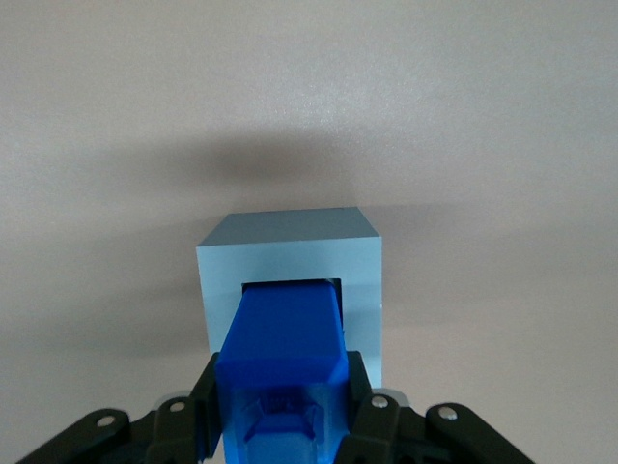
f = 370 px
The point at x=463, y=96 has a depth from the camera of 24.0 cm.
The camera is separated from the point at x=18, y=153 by 24.1 cm.
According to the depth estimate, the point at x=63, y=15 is 22.3 cm from the camera.
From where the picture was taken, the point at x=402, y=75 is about 23.6 cm away.
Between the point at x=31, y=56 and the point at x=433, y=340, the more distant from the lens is the point at x=433, y=340.
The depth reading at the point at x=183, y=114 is 23.8 cm.
